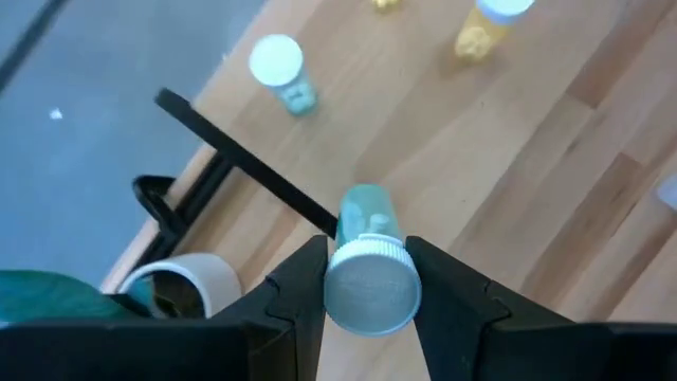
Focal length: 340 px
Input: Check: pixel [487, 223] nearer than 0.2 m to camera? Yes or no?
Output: no
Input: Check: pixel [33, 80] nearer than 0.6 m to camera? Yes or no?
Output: no
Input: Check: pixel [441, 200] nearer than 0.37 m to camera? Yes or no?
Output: yes
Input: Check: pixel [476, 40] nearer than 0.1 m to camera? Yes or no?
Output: no
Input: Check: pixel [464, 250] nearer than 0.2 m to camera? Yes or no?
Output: no
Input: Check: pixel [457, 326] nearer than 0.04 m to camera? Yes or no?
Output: no
